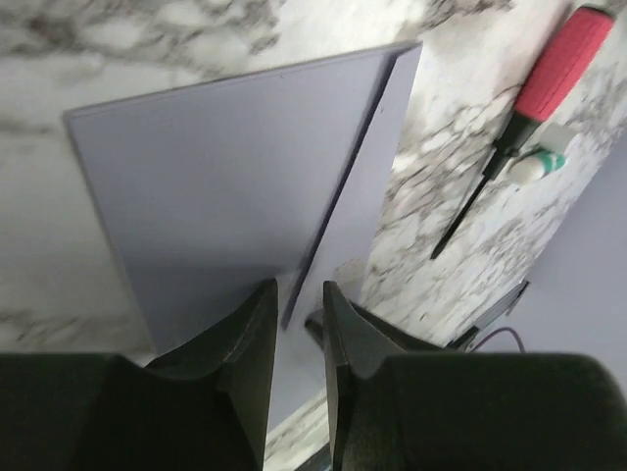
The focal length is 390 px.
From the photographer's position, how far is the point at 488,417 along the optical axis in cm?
3.1

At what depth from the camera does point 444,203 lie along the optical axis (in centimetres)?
23.3

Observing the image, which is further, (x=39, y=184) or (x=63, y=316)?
(x=63, y=316)

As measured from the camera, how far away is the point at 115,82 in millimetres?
76

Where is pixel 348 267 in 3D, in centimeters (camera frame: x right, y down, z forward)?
(1.5, 1.3, 19.0)

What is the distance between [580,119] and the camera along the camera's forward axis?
0.350 m

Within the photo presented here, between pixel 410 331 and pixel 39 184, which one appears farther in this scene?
pixel 410 331

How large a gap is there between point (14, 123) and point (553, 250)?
811 mm

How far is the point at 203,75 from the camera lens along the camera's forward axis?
0.088 m

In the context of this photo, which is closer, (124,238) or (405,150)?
(124,238)

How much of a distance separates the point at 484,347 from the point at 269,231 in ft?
2.805

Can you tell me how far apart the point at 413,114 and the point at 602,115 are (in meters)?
0.370

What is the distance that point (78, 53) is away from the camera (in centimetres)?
6.9

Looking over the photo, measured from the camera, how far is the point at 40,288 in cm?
8.9

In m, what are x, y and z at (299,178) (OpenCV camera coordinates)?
(-0.006, -0.021, 0.129)

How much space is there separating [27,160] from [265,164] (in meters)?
0.058

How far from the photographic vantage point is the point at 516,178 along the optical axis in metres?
0.278
